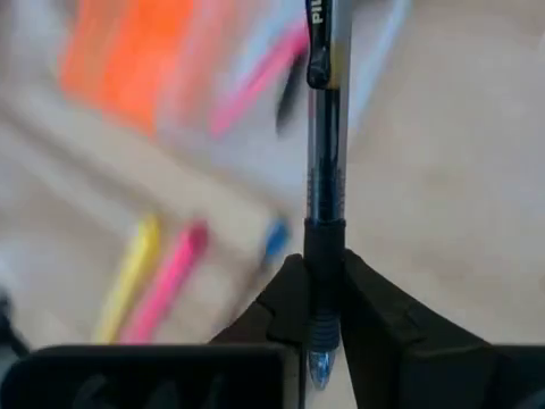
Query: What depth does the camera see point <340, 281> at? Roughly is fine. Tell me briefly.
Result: Somewhere near 92mm.
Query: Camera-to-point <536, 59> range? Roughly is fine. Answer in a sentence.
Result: The depth is 192mm.
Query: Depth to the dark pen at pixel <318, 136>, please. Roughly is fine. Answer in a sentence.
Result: Its depth is about 89mm.
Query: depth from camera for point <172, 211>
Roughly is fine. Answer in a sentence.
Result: It's 283mm away.
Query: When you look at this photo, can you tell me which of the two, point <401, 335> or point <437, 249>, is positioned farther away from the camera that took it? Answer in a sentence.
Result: Point <437, 249> is further.
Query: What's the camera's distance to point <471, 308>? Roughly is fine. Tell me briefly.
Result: Around 191mm.
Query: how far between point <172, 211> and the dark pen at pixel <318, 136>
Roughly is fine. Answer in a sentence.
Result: It comes to 214mm.
